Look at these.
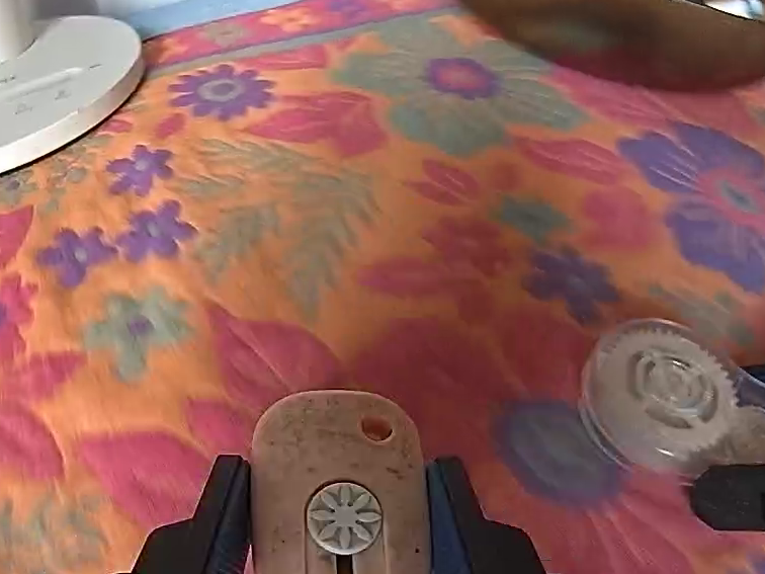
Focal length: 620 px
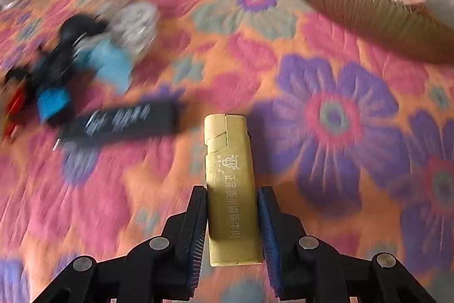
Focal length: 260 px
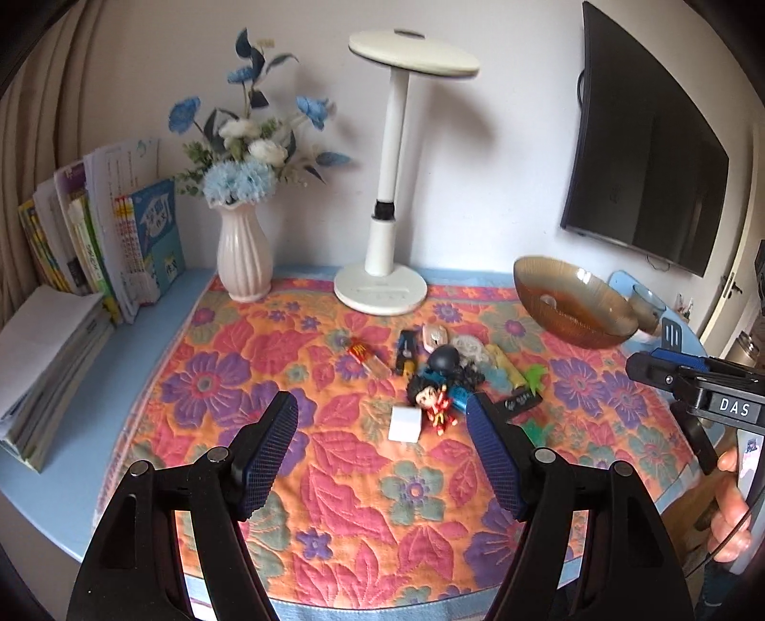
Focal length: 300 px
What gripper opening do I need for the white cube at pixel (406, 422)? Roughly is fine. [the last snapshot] Somewhere near 0.03 m.
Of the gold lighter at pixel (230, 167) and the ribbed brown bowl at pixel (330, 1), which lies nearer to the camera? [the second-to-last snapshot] That's the gold lighter.
